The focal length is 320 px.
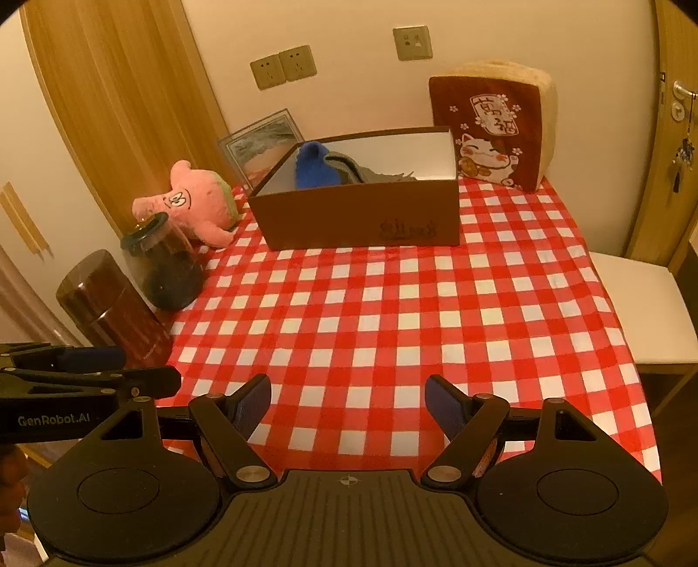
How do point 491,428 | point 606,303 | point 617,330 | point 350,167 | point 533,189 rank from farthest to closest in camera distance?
1. point 533,189
2. point 350,167
3. point 606,303
4. point 617,330
5. point 491,428

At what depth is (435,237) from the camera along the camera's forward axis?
0.488 meters

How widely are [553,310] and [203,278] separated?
58.0 cm

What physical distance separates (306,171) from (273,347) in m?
0.406

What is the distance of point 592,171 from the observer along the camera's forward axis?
715 millimetres

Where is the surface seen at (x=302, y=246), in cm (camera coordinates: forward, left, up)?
(56.9, 8.2, 9.6)

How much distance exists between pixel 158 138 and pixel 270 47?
1.221ft

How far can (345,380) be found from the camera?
1.226ft

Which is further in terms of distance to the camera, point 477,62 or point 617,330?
point 477,62

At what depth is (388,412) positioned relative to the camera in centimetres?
33.3

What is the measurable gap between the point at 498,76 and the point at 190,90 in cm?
72.3

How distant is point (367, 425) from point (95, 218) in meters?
0.582

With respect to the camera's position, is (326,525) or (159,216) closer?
(326,525)

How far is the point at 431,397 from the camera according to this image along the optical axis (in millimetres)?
126

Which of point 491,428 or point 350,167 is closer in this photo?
point 491,428

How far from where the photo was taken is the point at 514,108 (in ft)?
1.469

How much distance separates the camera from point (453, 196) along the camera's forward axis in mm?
427

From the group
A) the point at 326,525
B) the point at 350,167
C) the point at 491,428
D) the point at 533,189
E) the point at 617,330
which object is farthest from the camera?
the point at 533,189

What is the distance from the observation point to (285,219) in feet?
1.733

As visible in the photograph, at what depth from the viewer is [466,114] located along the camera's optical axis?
523mm

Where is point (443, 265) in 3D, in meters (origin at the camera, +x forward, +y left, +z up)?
(0.472, -0.140, 0.053)

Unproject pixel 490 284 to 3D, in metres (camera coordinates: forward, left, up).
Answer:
(0.424, -0.197, 0.023)

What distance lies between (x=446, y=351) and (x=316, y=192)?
29.7cm
